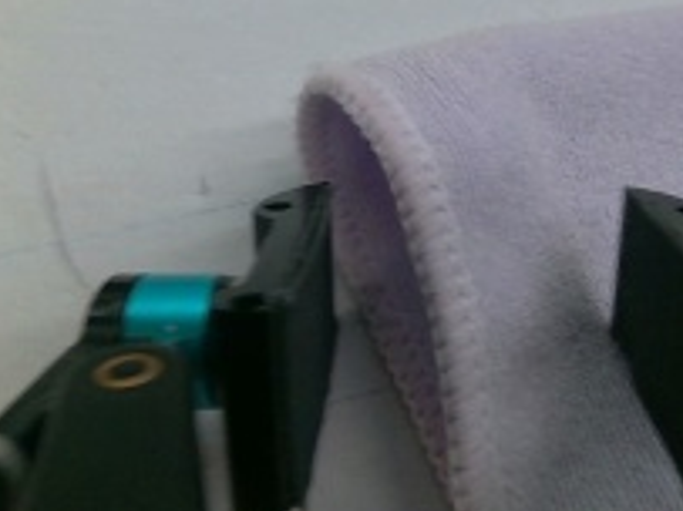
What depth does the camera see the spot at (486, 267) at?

9.7 centimetres

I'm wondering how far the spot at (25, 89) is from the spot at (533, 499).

10.1 centimetres

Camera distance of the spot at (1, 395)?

10.1 centimetres

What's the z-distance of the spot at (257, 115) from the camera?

12.6 centimetres

